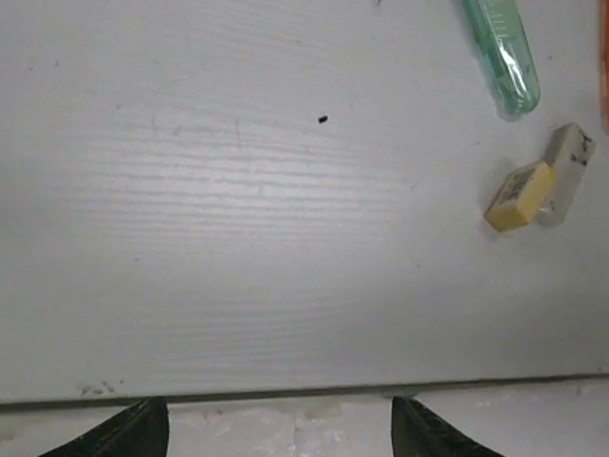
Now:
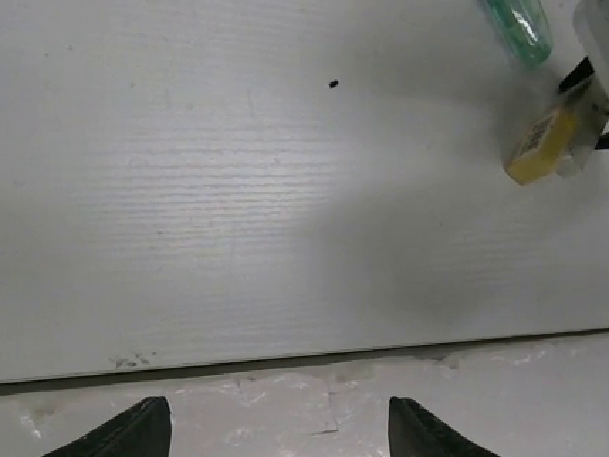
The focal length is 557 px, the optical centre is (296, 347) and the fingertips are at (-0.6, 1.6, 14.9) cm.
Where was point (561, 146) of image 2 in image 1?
[541, 197]
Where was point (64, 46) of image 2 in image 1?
[50, 61]
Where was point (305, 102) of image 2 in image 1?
[294, 136]
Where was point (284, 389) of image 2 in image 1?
[251, 424]
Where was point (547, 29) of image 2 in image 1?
[535, 81]
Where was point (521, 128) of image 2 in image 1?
[503, 177]
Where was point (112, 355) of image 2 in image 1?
[78, 382]
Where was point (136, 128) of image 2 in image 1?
[119, 151]
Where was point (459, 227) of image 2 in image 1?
[436, 271]
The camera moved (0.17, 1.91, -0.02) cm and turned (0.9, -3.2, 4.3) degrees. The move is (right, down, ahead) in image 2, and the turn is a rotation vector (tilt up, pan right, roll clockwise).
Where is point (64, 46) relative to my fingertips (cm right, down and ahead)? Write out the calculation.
Same point in image 1: (50, 61)
Lens distortion: small
Corrected for the turn = (50, 61) rotated by (-0.9, 3.2, -4.3) degrees = (68, 96)
Parallax in y = 96 - 46 = 50 px
Pixels from centre = 96 - 347 = -251 px
Depth = (focal length × move down - pixels from centre × move ahead) / parallax = (557 × 1.91 - (-251) × (-0.02)) / 50 = (1063.87 - 5.02) / 50 = 1058.85 / 50 = 21.2 cm
Right of the camera ≈ -9.0 cm
Down from the camera ≈ -11.6 cm
From the fingertips = (right, down, depth) - fingertips = (-9.0, -11.6, 21.2) - (-0.6, 1.6, 14.9) = (-8.4, -13.2, 6.3) cm
Between the fingers? no
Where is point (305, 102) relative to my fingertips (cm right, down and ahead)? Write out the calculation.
Same point in image 1: (294, 136)
Lens distortion: small
Corrected for the turn = (294, 136) rotated by (-0.9, 3.2, -4.3) degrees = (310, 145)
Parallax in y = 145 - 102 = 43 px
Pixels from centre = 145 - 347 = -202 px
Depth = (focal length × move down - pixels from centre × move ahead) / parallax = (557 × 1.91 - (-202) × (-0.02)) / 43 = (1063.87 - 4.04) / 43 = 1059.83 / 43 = 24.6 cm
Right of the camera = (x - centre x) × depth / focal length = (305 - 296) × 24.6 / 557 = 0.4 cm
Down from the camera = (y - centre y) × depth / focal length = (102 - 347) × 24.6 / 557 = -10.8 cm
From the fingertips = (right, down, depth) - fingertips = (0.4, -10.8, 24.6) - (-0.6, 1.6, 14.9) = (1.0, -12.4, 9.7) cm
Between the fingers? no
